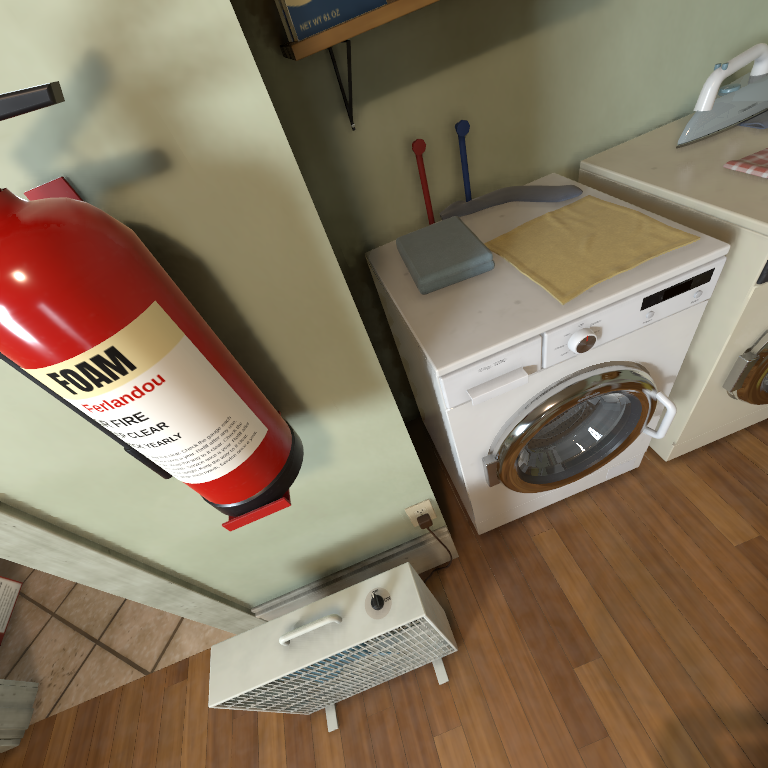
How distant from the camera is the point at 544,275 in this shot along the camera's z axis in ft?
2.548

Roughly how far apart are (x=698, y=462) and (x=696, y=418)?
25.7cm

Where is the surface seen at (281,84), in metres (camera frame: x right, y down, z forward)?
(-0.225, -0.658, 0.819)

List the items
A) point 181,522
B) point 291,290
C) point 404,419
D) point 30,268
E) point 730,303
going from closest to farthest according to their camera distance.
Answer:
point 30,268 < point 291,290 < point 181,522 < point 730,303 < point 404,419

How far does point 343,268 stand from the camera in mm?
1137

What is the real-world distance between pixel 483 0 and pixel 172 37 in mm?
848

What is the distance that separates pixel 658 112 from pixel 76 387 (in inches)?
60.80

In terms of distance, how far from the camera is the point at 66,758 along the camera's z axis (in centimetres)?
119.7

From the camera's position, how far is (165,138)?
14.08 inches

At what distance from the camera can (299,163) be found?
0.925 meters

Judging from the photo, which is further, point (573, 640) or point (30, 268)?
point (573, 640)

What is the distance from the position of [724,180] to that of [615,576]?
1.063 meters

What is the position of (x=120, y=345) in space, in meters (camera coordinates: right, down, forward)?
(-0.219, -0.032, 0.311)

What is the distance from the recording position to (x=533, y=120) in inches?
39.88

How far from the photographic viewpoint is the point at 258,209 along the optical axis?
1.377 ft

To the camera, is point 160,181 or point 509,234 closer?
point 160,181

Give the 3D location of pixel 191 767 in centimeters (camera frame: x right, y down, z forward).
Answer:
(-56.3, 112.2, 109.1)

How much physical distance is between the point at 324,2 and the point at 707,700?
165.3 cm

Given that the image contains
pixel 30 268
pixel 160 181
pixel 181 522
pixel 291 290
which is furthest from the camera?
pixel 181 522

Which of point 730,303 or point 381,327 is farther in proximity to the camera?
point 381,327

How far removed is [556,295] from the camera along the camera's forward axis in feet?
2.375

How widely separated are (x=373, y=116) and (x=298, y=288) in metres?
0.670

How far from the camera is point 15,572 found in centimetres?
177.0
